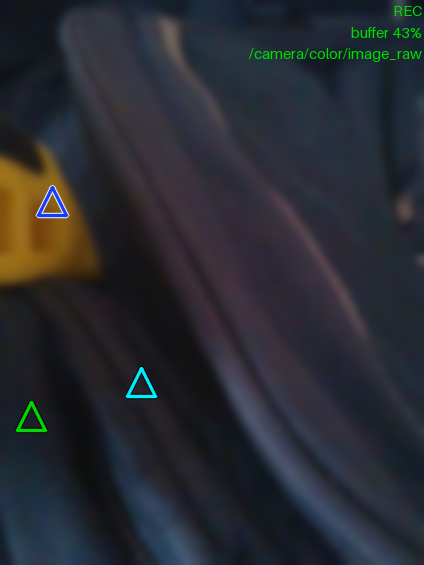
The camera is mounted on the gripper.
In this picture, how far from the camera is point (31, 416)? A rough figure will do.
It's roughly 5 cm from the lens.
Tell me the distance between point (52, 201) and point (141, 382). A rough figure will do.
I get 4 cm.
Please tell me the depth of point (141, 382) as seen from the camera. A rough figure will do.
Roughly 6 cm.
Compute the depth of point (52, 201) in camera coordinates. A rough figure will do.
It's roughly 7 cm from the lens.
